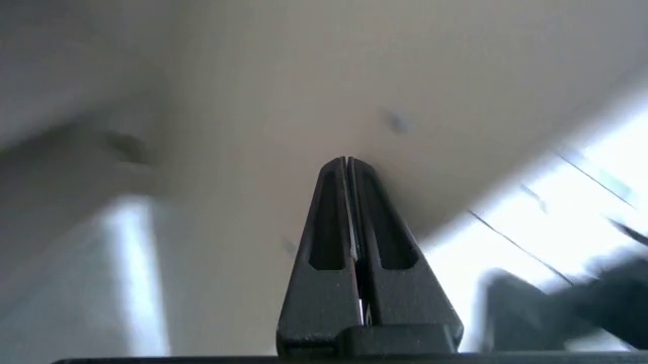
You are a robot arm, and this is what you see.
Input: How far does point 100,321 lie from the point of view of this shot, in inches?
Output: roughly 22.1 inches
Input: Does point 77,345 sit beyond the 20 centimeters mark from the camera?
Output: yes
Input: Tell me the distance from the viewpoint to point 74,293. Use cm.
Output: roughly 55.8 centimeters
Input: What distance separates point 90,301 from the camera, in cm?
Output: roughly 56.5 centimeters
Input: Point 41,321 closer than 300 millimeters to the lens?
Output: no
